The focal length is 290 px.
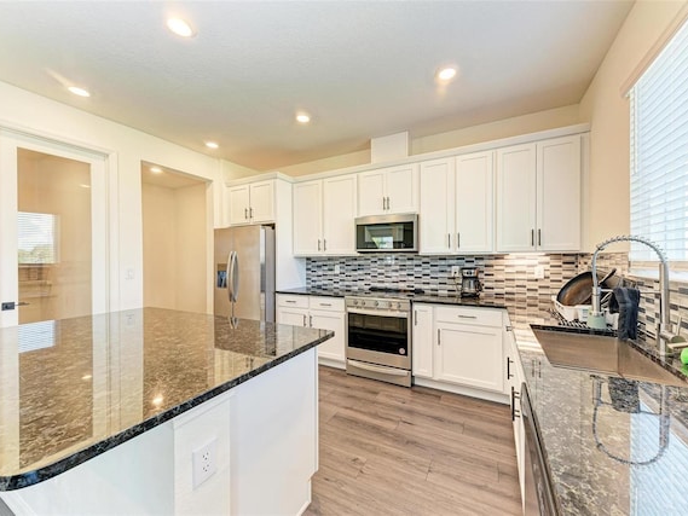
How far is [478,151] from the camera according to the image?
2708mm

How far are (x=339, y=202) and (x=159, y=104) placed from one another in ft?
6.36

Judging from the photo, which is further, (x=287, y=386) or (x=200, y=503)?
(x=287, y=386)

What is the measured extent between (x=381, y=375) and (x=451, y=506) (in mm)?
1504

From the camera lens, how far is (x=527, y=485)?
3.09 ft

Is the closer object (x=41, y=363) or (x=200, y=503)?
(x=200, y=503)

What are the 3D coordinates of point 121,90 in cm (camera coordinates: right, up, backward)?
(-182, 138, -248)

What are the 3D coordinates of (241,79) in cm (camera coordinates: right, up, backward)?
(-79, 140, -231)

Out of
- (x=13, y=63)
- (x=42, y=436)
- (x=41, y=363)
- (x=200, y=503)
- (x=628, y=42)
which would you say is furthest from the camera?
(x=13, y=63)

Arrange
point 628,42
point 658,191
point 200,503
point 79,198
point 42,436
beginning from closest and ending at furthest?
point 42,436
point 200,503
point 658,191
point 628,42
point 79,198

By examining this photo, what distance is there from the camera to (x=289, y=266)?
387 cm

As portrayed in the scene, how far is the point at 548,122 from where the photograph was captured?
2.71m

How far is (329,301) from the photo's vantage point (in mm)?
3294

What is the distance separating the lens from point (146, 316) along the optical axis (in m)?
1.96

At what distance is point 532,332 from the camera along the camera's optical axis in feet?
5.28

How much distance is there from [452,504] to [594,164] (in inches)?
100

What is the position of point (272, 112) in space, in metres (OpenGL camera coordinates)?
(-0.68, 1.40, -2.83)

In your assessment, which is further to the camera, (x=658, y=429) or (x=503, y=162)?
(x=503, y=162)

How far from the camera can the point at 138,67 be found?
2190 millimetres

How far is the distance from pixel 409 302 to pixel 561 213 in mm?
1526

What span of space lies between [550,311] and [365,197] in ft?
6.85

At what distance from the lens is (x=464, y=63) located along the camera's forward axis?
2056 millimetres

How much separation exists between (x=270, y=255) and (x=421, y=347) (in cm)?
207
